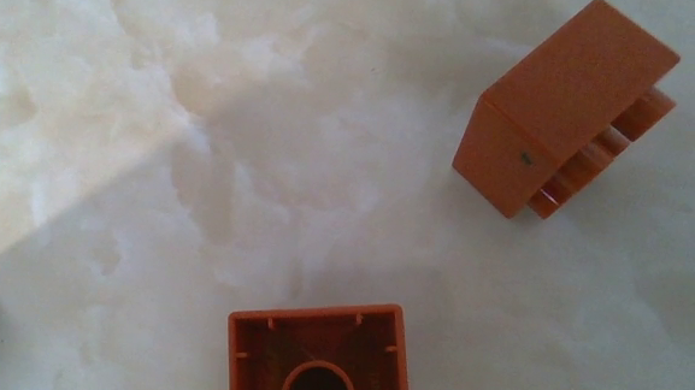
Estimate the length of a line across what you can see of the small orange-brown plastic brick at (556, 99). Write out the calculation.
True size ≈ 2.5 cm
Endpoints: (522, 61), (610, 161)
Size in pixels = √((610 − 522)² + (161 − 61)²) = 133 px
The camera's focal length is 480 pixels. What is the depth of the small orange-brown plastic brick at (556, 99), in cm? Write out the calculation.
Depth = focal length × true size / size in pixels = 480 × 2.5 / 133 = 9.0 cm
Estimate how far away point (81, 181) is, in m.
0.13
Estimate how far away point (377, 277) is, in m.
0.11
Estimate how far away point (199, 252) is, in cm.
11.8
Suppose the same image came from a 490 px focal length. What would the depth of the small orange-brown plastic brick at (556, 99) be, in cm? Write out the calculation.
Depth = focal length × true size / size in pixels = 490 × 2.5 / 133 = 9.2 cm
